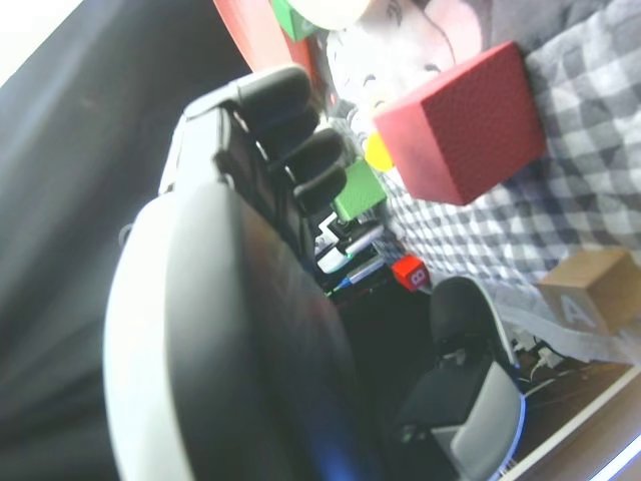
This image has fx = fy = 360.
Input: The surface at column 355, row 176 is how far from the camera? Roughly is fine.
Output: 0.35 metres
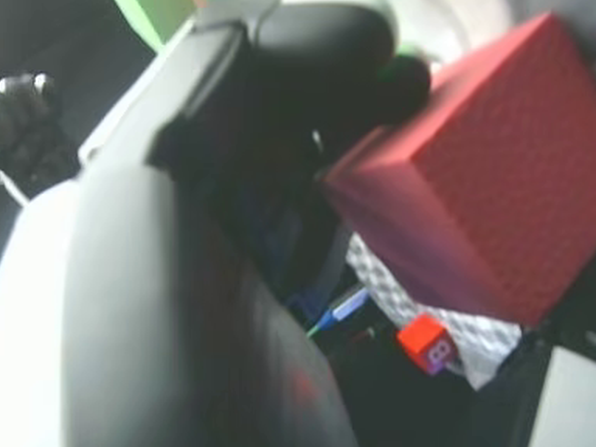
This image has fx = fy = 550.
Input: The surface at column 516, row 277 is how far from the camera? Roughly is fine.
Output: 0.10 metres
